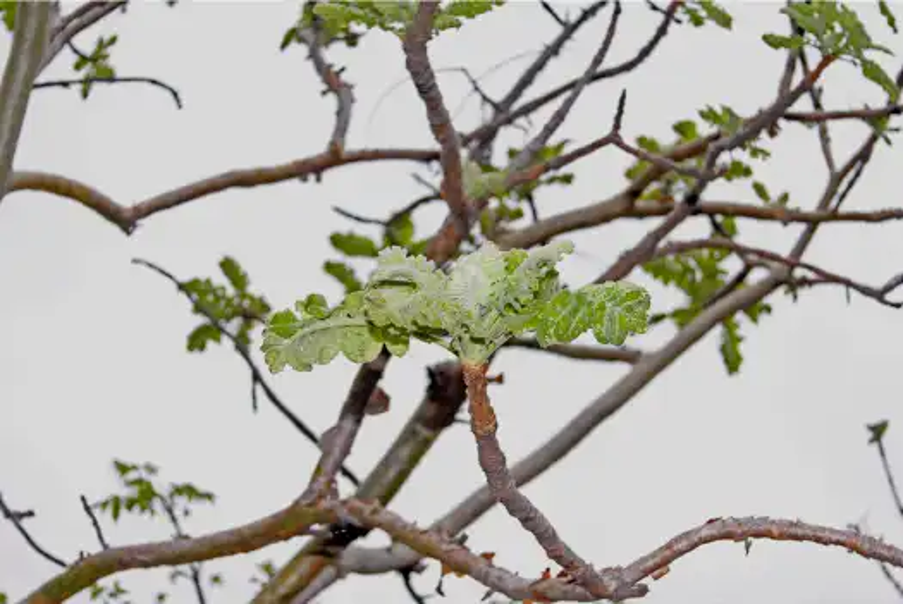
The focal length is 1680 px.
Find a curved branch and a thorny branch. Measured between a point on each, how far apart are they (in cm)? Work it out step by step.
Curved branch: pixel (200, 186), depth ~ 94.5 cm
Thorny branch: pixel (246, 360), depth ~ 98.3 cm
Difference in the image plane ~ 10.1 cm
Depth difference = 98.3 - 94.5 = 3.8 cm
Straight-line distance = sqrt(difference in the image plane**2 + depth difference**2) = sqrt(10.1**2 + 3.8**2) = 10.8 cm
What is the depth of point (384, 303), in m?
0.555
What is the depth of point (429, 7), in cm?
62.1
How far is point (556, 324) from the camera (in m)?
0.535
